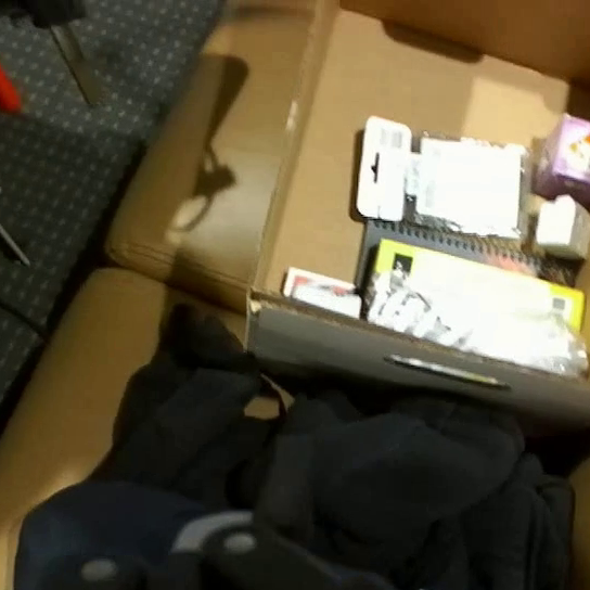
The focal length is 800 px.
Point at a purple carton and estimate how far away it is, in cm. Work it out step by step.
Pixel: (576, 166)
Edge pixels: (569, 194), (588, 122)
Apparent span = √((588 - 569)² + (194 - 122)²) = 74 px
Real span ≈ 7.3 cm
Depth = focal length · real span / apparent span = 800 · 7.3 / 74 = 78.9 cm
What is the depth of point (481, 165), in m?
0.811
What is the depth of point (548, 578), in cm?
60.2
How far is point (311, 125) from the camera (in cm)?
83.3
